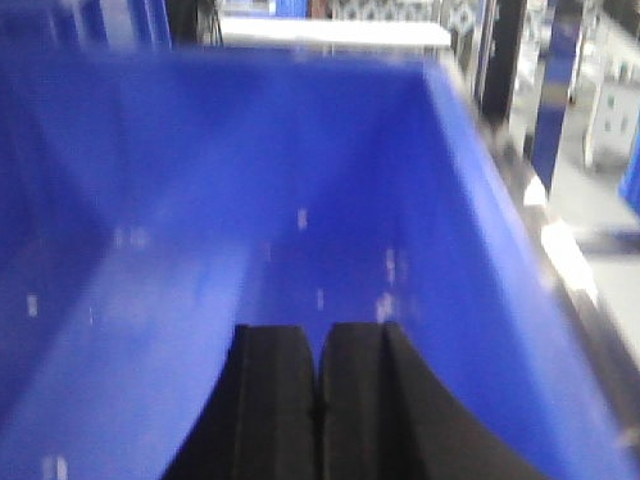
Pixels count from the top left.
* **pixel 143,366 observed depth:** 431 mm
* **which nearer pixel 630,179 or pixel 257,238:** pixel 257,238
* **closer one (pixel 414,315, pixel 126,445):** pixel 126,445
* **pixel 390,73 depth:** 473 mm
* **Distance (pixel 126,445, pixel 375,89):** 298 mm
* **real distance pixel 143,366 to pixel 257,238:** 161 mm
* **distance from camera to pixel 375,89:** 479 mm
